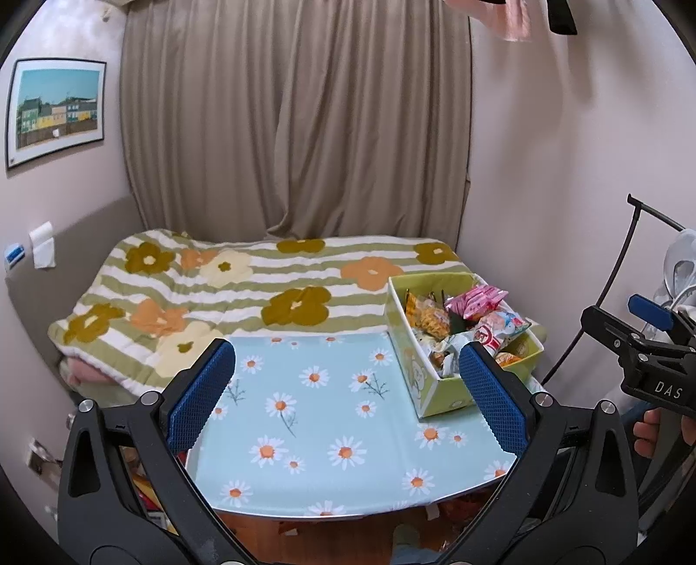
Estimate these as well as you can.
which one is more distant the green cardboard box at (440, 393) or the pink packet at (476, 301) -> The pink packet.
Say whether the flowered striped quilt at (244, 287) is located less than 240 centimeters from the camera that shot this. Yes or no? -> Yes.
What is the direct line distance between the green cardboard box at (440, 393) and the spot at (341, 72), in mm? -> 1544 millimeters.
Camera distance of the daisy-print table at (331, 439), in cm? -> 39.9 centimeters.
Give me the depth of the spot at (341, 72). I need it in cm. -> 120.5 centimeters.
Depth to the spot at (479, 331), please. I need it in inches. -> 18.5 inches.
